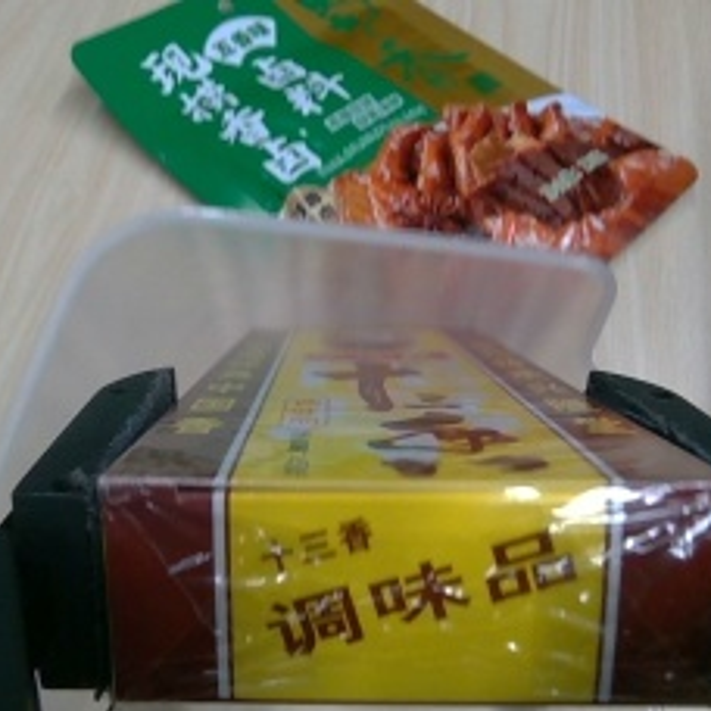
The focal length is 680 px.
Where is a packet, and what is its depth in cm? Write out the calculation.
Pixel: (322, 110)
Opposite edges: (85, 75), (658, 148)
Apparent size = sqrt((658 - 85)**2 + (148 - 75)**2) = 578 px
Actual size ~ 25.2 cm
Depth = focal length * actual size / apparent size = 680 * 25.2 / 578 = 29.6 cm
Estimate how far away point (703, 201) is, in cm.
28.4
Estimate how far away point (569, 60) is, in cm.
32.6
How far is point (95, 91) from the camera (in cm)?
29.2
